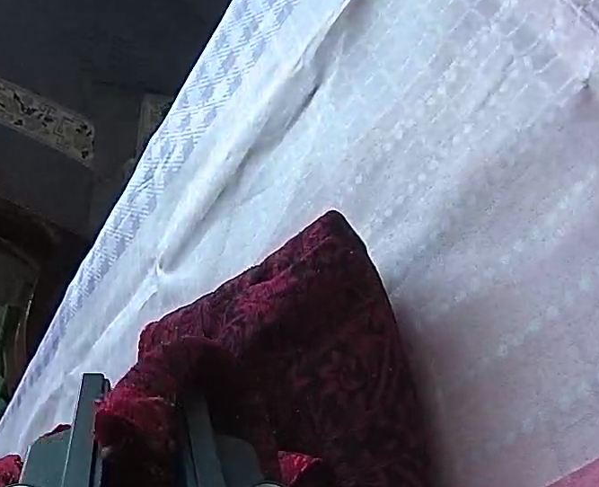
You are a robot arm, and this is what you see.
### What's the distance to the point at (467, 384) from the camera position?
Approximately 0.127 meters.

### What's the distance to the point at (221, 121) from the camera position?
Approximately 0.289 meters.

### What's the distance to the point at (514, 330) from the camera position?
Approximately 0.121 meters.

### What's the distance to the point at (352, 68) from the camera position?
Approximately 0.201 meters.

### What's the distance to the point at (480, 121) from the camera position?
Approximately 0.146 meters.

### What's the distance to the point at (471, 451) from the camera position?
Approximately 0.119 meters.

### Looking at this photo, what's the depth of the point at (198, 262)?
Approximately 0.268 meters.

